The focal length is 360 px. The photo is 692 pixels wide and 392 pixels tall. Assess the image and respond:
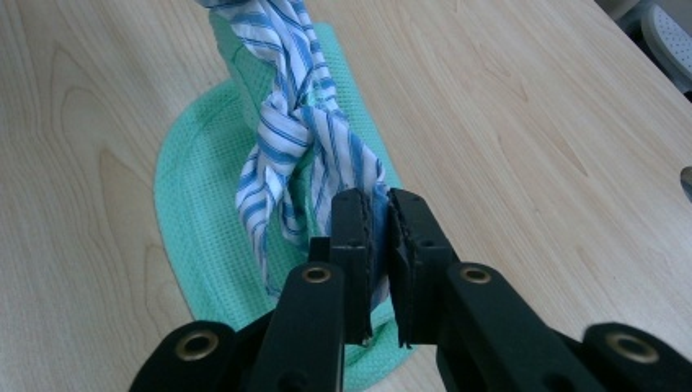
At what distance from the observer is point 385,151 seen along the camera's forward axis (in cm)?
22.0

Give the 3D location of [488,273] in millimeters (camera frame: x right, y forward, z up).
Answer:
(28, 69, -15)

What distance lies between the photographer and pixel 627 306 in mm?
222

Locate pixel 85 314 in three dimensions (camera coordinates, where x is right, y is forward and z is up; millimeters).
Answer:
(-110, 149, -50)

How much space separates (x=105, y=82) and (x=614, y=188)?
344 mm

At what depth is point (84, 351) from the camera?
14.4 centimetres

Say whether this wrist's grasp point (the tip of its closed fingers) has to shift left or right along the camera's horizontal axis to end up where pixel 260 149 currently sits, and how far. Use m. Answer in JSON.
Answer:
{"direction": "left", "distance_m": 0.033}

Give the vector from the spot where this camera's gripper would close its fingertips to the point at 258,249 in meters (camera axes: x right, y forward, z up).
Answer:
(-0.032, -0.016, -0.008)

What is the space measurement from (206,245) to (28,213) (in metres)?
0.078

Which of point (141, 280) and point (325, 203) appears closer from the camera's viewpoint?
point (325, 203)

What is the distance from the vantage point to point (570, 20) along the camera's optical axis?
0.343 m

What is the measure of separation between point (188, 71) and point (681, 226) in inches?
14.26

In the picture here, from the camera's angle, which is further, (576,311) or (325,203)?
(576,311)

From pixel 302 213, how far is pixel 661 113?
369 mm

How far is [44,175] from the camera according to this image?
16.7cm

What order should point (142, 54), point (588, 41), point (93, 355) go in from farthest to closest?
point (588, 41)
point (142, 54)
point (93, 355)

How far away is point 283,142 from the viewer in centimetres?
9.9

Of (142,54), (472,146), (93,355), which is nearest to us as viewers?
(93,355)

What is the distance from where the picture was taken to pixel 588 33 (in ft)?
1.119

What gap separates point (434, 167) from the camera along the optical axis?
227mm

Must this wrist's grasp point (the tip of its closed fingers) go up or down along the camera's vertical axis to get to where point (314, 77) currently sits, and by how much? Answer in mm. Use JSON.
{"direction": "up", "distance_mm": 43}

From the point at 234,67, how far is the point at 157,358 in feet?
0.308

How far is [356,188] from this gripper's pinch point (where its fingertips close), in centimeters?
2.6

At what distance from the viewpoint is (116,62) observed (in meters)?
0.200

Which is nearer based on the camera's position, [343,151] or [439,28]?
[343,151]

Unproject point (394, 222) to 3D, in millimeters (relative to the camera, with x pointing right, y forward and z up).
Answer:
(12, 84, -7)

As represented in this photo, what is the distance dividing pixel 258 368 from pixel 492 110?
0.261 m
